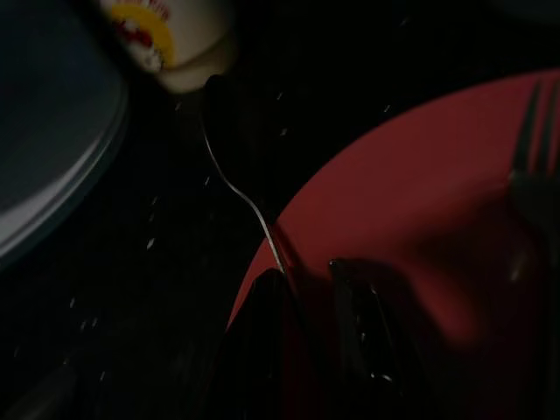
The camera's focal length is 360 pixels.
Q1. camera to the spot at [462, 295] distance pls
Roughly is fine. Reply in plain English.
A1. In this image, the depth of the spot at [462, 295] is roughly 103 mm.

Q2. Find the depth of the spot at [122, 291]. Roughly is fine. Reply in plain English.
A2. The spot at [122, 291] sits 160 mm from the camera.

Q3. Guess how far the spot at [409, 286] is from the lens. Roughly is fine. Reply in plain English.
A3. The photo places the spot at [409, 286] at a depth of 107 mm.

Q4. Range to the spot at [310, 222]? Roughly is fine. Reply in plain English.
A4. Seen from the camera, the spot at [310, 222] lies at a depth of 117 mm.

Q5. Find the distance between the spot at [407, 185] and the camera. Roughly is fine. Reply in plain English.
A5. The spot at [407, 185] lies at roughly 117 mm from the camera.

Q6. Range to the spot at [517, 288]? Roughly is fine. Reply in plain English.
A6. The distance between the lens and the spot at [517, 288] is 101 mm.

